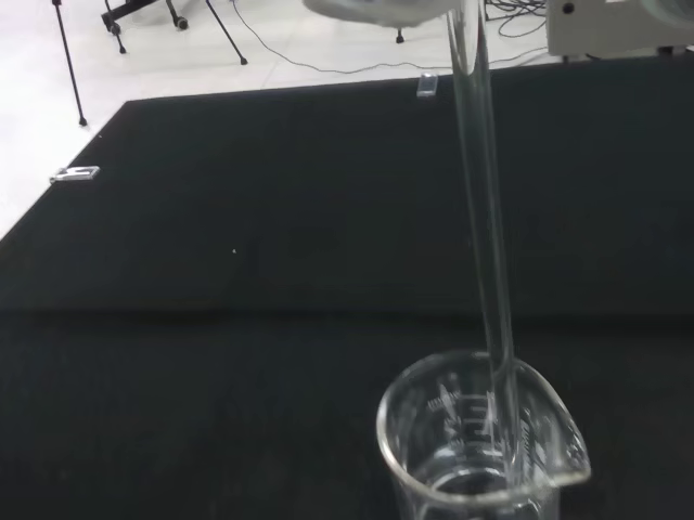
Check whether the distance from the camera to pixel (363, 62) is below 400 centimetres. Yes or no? Yes.
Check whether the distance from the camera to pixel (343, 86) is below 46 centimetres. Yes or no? No.
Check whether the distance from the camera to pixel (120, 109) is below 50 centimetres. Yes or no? No.
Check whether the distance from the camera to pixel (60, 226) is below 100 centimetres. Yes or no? Yes.
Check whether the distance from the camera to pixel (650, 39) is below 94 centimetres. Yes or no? No.
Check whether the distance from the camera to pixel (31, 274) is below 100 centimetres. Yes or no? Yes.
